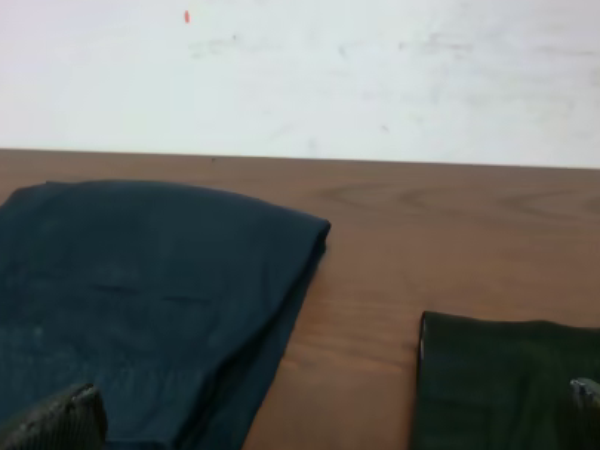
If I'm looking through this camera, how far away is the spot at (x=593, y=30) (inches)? 19.5 in
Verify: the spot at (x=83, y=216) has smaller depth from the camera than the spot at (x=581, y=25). yes
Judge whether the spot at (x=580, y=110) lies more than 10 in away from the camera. yes
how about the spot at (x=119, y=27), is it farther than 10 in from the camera yes
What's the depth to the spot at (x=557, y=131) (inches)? 21.9 in
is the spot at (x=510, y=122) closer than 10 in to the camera no
